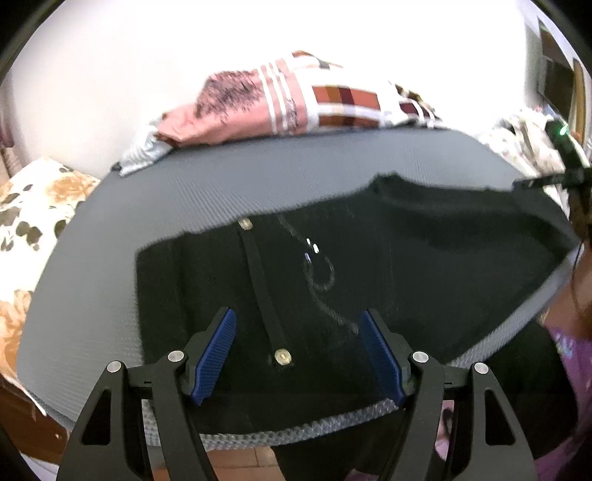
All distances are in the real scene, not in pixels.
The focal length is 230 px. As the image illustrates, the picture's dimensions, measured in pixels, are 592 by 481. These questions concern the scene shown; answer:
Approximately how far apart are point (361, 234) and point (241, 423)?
0.181 meters

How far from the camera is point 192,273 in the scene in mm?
161

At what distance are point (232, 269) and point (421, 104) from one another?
748mm

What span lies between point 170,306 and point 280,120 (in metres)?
0.410

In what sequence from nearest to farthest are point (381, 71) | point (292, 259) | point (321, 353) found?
1. point (321, 353)
2. point (292, 259)
3. point (381, 71)

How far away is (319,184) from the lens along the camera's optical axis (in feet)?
1.034

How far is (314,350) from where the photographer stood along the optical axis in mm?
142

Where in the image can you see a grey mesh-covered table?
[229,192]

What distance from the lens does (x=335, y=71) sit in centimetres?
40.9

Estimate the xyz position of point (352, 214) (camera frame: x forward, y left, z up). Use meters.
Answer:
(0.212, -0.053, 0.035)

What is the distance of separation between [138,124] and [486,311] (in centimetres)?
81.3

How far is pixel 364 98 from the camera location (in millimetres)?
422

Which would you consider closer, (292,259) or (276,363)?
(276,363)

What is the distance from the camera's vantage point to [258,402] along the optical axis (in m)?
0.116

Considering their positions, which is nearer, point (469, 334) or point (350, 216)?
point (469, 334)

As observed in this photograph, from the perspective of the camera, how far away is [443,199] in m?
0.252

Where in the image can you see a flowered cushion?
(26,221)

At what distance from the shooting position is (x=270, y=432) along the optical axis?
0.376ft

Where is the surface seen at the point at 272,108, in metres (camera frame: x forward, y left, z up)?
(0.393, 0.048, 0.286)
